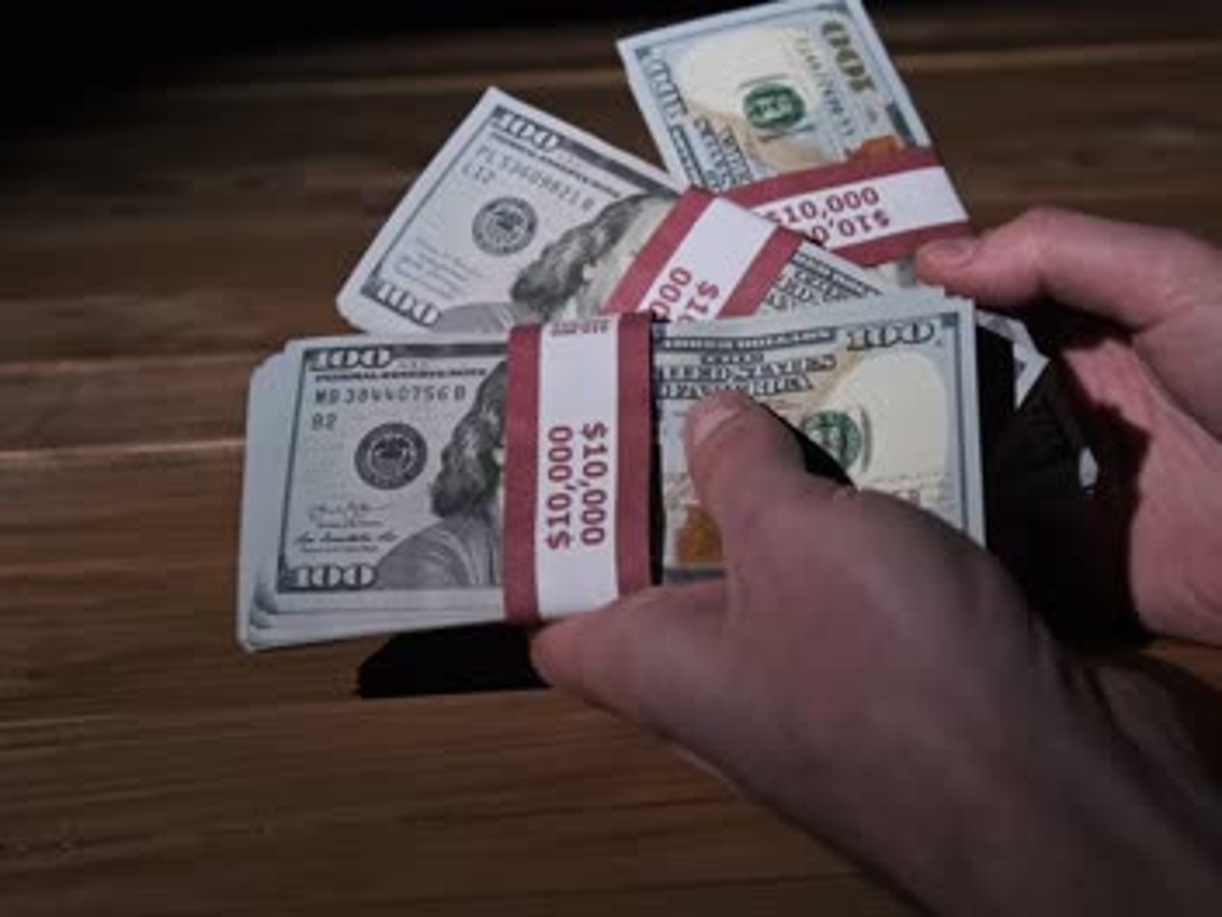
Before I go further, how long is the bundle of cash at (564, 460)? 156mm
